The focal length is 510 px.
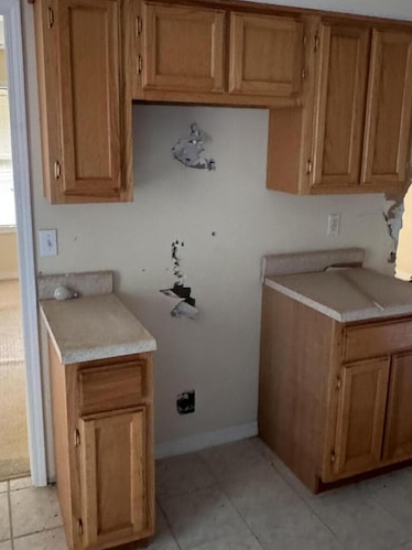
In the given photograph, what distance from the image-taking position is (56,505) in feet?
7.75

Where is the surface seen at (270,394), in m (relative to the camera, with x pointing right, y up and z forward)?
(0.34, -0.63, 2.78)

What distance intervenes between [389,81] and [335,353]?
1.26 meters

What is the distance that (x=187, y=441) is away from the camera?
278 cm

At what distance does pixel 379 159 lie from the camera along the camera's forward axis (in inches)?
94.6

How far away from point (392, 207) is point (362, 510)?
161 centimetres

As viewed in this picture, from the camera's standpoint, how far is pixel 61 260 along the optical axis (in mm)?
2285

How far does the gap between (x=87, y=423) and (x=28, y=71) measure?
1413mm

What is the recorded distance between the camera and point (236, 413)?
288 centimetres

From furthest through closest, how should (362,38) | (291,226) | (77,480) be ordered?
1. (291,226)
2. (362,38)
3. (77,480)

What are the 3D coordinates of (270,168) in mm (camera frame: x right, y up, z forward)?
(325, 542, 2567)

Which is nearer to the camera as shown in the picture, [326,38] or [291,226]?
[326,38]

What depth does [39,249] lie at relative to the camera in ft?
7.33

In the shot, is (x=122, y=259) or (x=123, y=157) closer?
(x=123, y=157)

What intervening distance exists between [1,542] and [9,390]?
1338 millimetres

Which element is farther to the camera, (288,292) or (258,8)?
(288,292)

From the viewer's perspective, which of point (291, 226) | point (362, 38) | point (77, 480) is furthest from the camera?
point (291, 226)

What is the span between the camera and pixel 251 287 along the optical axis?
2725mm

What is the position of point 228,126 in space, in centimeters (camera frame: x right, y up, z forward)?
(11, 73, 247)

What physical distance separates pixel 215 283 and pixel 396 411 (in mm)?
1055

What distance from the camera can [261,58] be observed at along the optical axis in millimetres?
2067

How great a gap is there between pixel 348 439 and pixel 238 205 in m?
1.22

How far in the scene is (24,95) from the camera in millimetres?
2066
